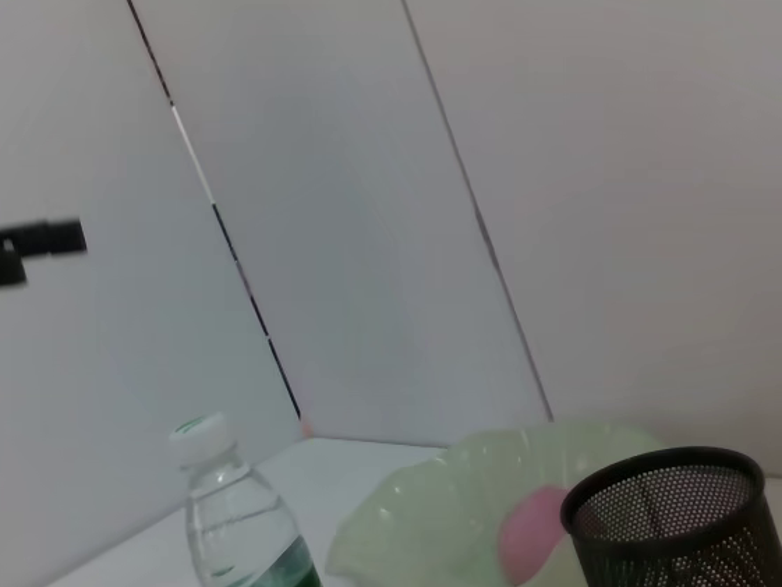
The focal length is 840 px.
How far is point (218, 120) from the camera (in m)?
0.881
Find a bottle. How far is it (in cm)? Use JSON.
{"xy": [244, 547], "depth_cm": 43.9}
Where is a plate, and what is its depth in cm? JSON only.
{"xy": [449, 519], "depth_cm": 59.1}
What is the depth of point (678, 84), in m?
0.482
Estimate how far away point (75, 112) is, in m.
0.883
